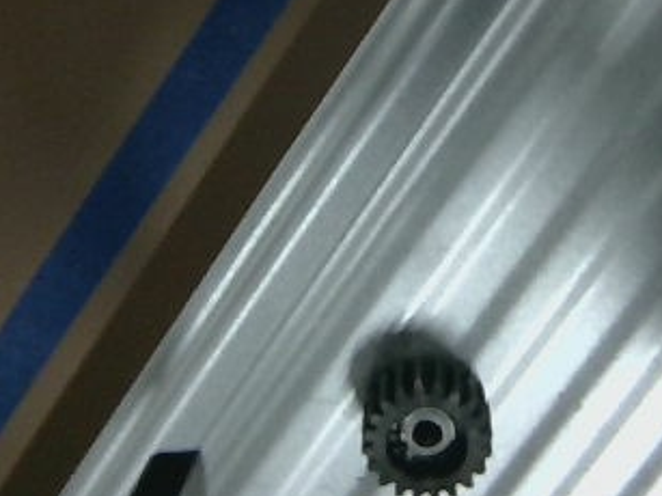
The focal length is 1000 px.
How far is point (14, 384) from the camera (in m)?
0.172
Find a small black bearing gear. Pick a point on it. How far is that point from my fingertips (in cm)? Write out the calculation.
Where the fingertips would meet: at (492, 480), depth ≈ 16.0 cm
Small black bearing gear: at (428, 434), depth ≈ 16.4 cm
Ahead = object depth − fingertip depth = 16.4 − 16.0 = 0.4 cm
Right of the fingertips ≈ -1.0 cm
Down from the fingertips ≈ -0.6 cm
Distance = √(ahead² + right² + down²) = √(0.4² + (-1.0)² + (-0.6)²) = 1.2 cm
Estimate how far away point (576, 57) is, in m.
0.160
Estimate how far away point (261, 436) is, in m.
0.172
